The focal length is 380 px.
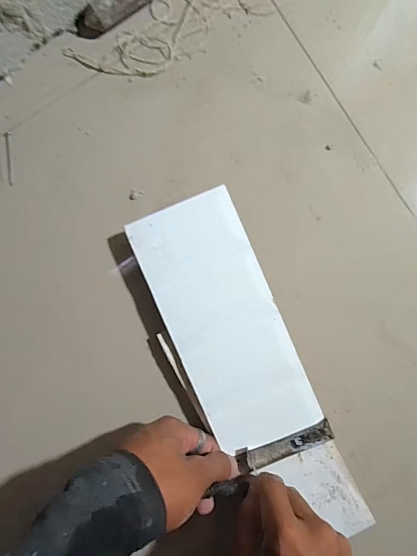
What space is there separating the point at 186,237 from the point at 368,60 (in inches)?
9.81

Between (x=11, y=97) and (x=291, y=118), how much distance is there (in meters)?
0.27

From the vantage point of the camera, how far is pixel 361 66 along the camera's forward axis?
37.4 cm

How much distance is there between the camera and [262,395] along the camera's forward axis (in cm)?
34.3

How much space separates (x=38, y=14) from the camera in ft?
1.12

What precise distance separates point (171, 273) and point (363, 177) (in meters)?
0.21

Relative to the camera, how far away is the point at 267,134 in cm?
37.2

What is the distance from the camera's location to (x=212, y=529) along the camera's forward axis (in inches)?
13.62

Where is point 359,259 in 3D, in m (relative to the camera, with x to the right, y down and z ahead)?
(0.148, -0.018, 0.369)

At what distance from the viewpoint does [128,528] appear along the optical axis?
0.23m

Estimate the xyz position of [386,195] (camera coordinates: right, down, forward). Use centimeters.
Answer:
(17.4, -8.0, 36.8)

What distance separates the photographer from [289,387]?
0.34 meters

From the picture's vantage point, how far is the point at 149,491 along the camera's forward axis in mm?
242

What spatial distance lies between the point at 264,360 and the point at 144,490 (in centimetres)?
15.1

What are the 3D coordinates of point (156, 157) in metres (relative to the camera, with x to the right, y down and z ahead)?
(-0.049, -0.114, 0.372)

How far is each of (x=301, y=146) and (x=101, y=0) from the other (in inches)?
8.76

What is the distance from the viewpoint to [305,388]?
340 millimetres

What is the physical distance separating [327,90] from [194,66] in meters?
0.13
